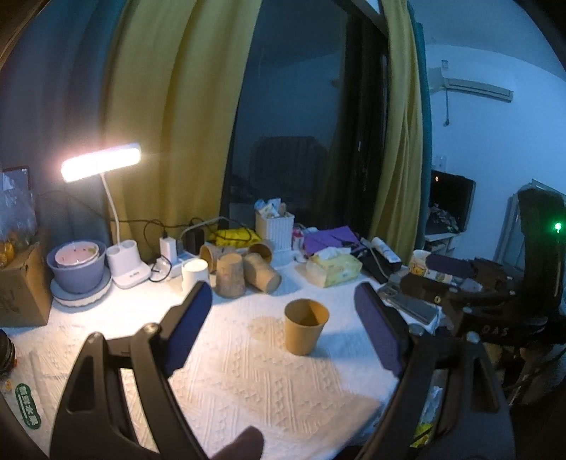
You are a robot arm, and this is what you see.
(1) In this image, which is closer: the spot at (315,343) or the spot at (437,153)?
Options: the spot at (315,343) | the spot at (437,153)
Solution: the spot at (315,343)
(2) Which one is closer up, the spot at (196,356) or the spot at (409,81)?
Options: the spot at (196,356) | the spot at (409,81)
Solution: the spot at (196,356)
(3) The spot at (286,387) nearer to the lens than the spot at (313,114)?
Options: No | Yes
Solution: Yes
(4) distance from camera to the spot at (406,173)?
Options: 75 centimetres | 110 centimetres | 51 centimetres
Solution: 110 centimetres
